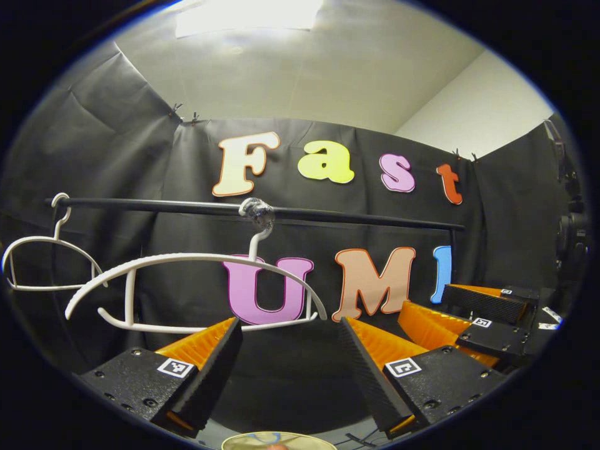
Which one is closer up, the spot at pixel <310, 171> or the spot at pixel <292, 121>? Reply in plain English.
The nearer one is the spot at pixel <310, 171>.

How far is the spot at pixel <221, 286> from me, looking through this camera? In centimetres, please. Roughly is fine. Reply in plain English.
About 63 cm from the camera.

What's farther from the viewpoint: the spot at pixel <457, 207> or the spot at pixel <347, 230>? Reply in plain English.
That would be the spot at pixel <457, 207>.

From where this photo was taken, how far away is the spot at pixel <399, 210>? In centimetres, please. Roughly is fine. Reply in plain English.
That's 80 cm.

